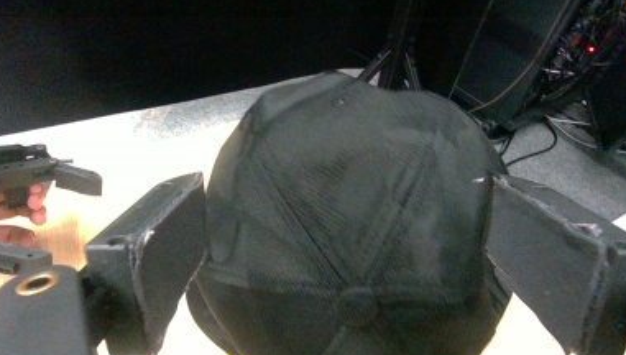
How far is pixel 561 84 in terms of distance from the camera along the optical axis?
5.309ft

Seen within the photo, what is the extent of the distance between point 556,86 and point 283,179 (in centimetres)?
188.6

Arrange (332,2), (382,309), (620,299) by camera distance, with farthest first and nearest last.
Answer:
(332,2) > (382,309) > (620,299)

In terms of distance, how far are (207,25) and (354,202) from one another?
1247mm

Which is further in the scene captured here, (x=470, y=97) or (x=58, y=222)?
(x=470, y=97)

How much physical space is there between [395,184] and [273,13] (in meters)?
1.312

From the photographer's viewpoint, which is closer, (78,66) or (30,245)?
(30,245)

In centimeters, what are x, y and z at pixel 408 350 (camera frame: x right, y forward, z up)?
(3.7, 13.9, -6.8)

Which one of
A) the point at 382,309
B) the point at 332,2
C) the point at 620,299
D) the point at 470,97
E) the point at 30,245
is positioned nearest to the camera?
the point at 620,299

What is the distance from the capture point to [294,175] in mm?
139

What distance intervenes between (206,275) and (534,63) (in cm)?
147.6

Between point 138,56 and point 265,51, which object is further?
point 265,51

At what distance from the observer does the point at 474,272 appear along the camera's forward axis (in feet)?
0.449

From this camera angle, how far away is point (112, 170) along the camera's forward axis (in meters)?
0.455

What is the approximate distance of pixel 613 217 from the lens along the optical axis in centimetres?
132.5

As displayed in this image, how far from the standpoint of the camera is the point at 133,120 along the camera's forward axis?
129.7 centimetres

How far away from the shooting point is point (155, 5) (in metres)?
1.074

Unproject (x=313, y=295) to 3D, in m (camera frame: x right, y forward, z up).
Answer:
(0.000, 0.136, -0.045)

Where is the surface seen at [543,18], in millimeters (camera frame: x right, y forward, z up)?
(768, 1189, 530)

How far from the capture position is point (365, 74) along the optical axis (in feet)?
4.766

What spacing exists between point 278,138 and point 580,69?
6.326ft

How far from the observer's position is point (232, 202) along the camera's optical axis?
0.492 ft

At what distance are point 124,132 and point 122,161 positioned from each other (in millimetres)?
899
